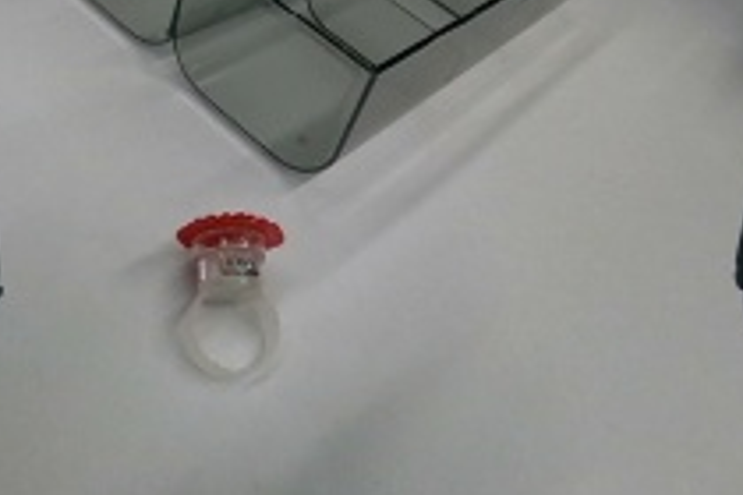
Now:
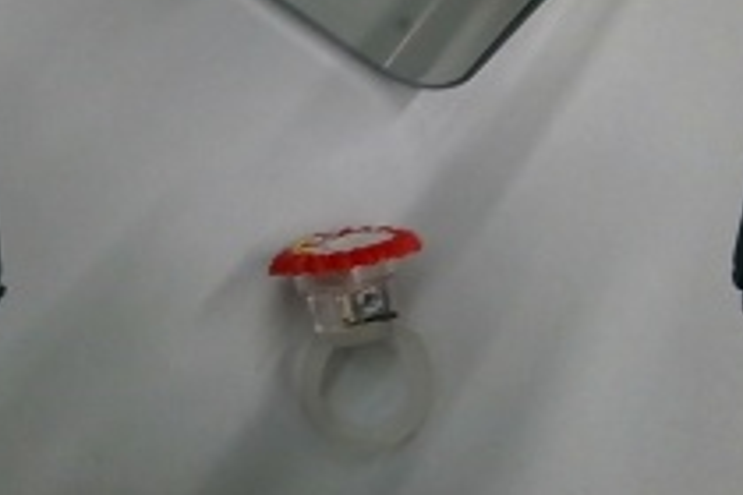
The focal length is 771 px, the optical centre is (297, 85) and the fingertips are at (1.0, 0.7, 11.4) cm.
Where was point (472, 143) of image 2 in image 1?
[339, 219]
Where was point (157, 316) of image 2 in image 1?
[87, 268]
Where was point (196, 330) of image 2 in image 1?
[114, 282]
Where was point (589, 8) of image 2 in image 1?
[437, 163]
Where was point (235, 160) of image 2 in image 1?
[165, 191]
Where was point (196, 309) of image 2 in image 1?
[118, 269]
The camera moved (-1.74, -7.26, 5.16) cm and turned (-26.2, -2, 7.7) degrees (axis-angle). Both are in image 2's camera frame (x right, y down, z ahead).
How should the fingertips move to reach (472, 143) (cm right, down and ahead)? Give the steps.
Same point in image 1: (339, 219)
Lens distortion: small
Without the rotation = (339, 219) rotated by (26.2, 2, -7.7) degrees = (362, -149)
Disparity in y = -149 - 143 = -292 px
Pixels from centre = -149 - 85 = -234 px
Depth = (focal length * move down - pixels from centre * move ahead) / disparity = (771 * (-7.26) - (-234) * 5.16) / (-292) = (-5597.46 - (-1207.44)) / (-292) = -4390.02 / (-292) = 15.0 cm
Right of the camera = (x - centre x) * depth / focal length = (472 - 297) * 15.0 / 771 = 3.4 cm
Down from the camera = (y - centre y) * depth / focal length = (143 - 85) * 15.0 / 771 = 1.1 cm
Offset = (right, down, depth) - fingertips = (3.4, 1.1, 15.0) - (1.0, 0.7, 11.4) = (2.4, 0.4, 3.6) cm
Between the fingers? no
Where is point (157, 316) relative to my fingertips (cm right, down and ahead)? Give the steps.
Same point in image 1: (87, 268)
Lens distortion: small
Without the rotation = (87, 268) rotated by (26.2, 2, -7.7) degrees = (120, -65)
Disparity in y = -65 - 316 = -381 px
Pixels from centre = -65 - 85 = -150 px
Depth = (focal length * move down - pixels from centre * move ahead) / disparity = (771 * (-7.26) - (-150) * 5.16) / (-381) = (-5597.46 - (-774)) / (-381) = -4823.46 / (-381) = 12.7 cm
Right of the camera = (x - centre x) * depth / focal length = (157 - 297) * 12.7 / 771 = -2.3 cm
Down from the camera = (y - centre y) * depth / focal length = (316 - 85) * 12.7 / 771 = 3.8 cm
Offset = (right, down, depth) - fingertips = (-2.3, 3.8, 12.7) - (1.0, 0.7, 11.4) = (-3.3, 3.1, 1.3) cm
Between the fingers? no
